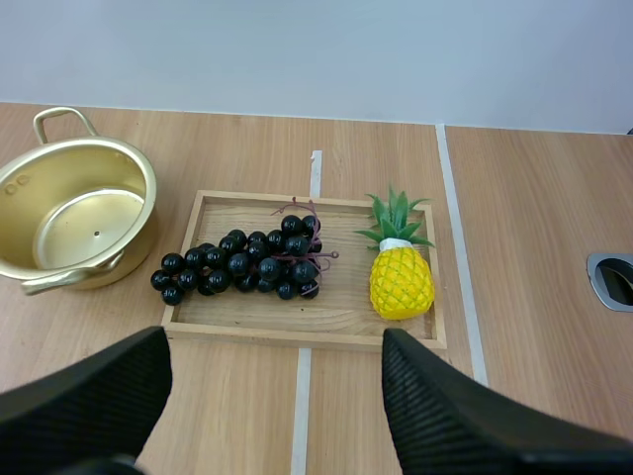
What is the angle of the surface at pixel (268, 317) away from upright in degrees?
90

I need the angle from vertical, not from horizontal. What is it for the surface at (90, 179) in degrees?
13

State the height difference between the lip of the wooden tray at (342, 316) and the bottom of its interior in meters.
0.016

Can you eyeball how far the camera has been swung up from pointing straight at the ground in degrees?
30

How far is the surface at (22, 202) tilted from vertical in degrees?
11

